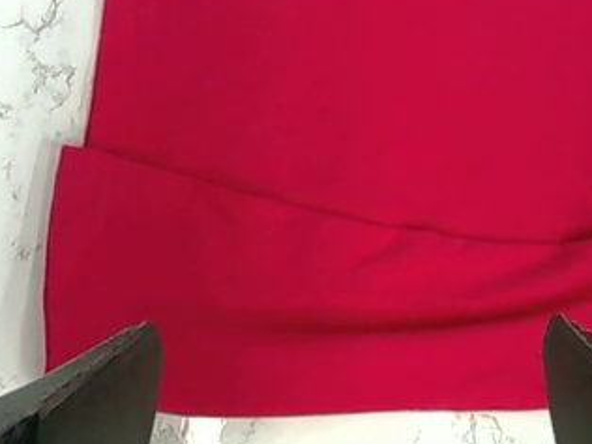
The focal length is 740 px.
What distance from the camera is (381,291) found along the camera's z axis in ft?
1.217

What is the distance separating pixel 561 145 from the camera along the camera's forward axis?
0.422 metres

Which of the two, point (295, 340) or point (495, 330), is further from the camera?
point (495, 330)

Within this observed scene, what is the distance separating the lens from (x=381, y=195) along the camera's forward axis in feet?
1.230

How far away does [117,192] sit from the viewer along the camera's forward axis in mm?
322

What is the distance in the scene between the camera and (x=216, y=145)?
0.343 metres

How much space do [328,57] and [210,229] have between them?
0.347 feet

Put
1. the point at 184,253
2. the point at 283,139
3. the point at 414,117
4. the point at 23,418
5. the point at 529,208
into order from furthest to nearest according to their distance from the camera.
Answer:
the point at 529,208 > the point at 414,117 > the point at 283,139 > the point at 184,253 > the point at 23,418

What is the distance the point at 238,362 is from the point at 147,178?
9.3 centimetres

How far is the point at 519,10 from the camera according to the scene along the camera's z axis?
0.416m

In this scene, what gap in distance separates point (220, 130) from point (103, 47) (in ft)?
0.199

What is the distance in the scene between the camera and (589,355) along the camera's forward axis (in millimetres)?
116

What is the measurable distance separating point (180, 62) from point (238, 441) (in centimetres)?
17.7

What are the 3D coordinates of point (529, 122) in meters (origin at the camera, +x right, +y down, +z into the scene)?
(0.134, -0.057, 0.414)

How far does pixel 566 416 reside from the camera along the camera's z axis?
5.03 inches

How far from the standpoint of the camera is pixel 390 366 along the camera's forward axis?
37.1cm

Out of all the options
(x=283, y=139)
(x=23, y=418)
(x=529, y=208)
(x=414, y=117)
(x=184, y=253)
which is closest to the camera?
(x=23, y=418)

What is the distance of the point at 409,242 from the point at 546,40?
0.153m

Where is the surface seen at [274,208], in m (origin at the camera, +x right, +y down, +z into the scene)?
(-0.010, -0.006, 0.351)

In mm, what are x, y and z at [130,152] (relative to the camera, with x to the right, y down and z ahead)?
(-72, -30, 328)

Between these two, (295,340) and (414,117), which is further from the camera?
(414,117)

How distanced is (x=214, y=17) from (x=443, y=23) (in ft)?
0.418

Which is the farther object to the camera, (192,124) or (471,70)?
(471,70)
